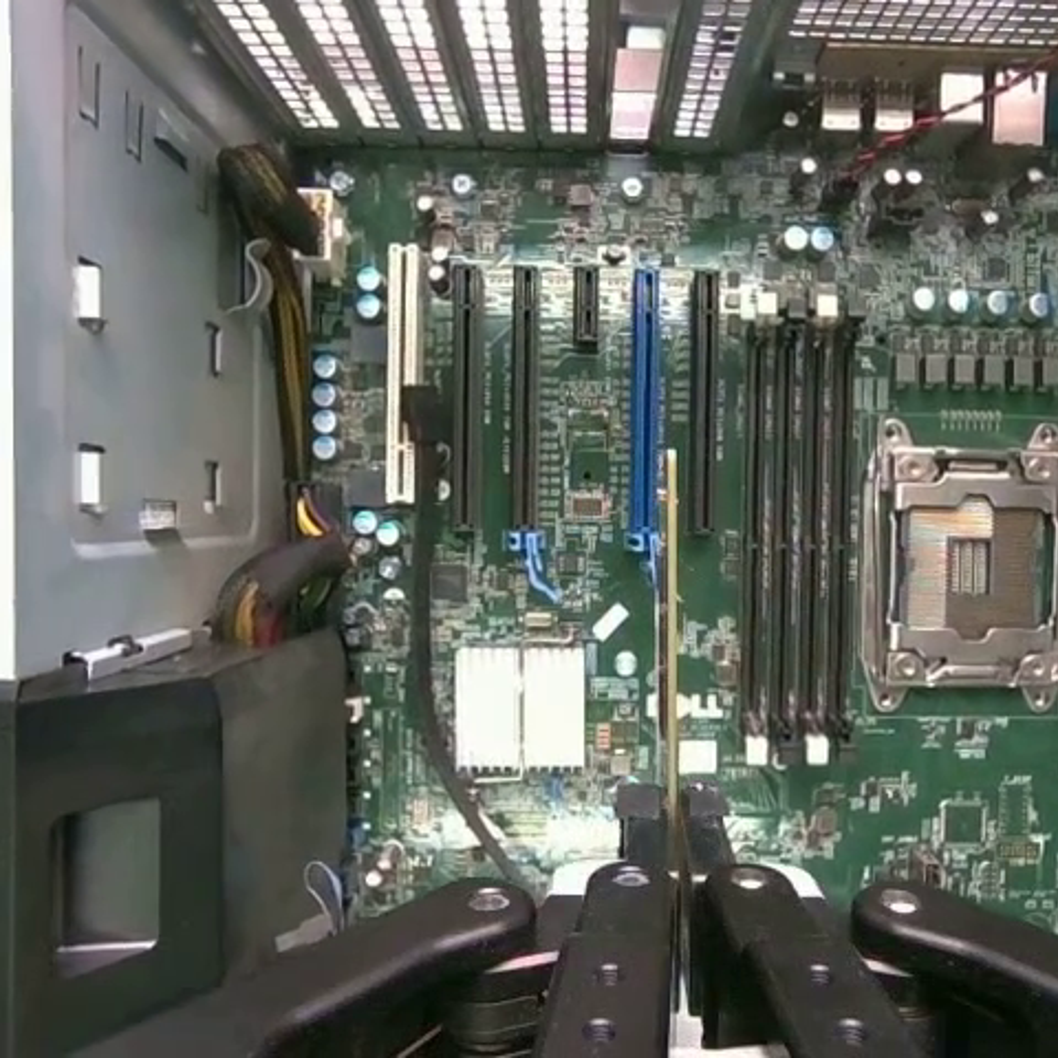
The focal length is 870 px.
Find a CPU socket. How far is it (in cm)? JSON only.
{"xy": [966, 530], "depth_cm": 30.3}
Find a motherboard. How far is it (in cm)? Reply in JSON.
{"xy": [776, 397], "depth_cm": 30.1}
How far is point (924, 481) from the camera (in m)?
0.302
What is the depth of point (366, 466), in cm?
29.9
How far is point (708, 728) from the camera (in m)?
0.305
